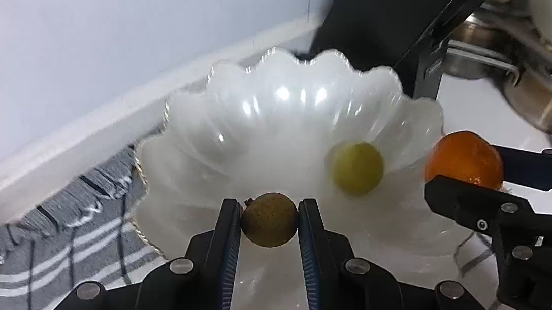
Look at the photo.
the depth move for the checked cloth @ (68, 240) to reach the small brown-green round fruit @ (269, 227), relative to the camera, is closer
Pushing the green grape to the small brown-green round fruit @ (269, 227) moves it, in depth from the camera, closer
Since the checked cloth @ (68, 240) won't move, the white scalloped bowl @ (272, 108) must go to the left in the image to meet it.
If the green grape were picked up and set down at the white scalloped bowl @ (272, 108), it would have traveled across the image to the left.
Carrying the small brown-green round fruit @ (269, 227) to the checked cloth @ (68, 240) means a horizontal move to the left in the frame.
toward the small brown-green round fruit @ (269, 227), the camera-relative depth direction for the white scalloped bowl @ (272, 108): closer
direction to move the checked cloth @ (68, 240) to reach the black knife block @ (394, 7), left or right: right
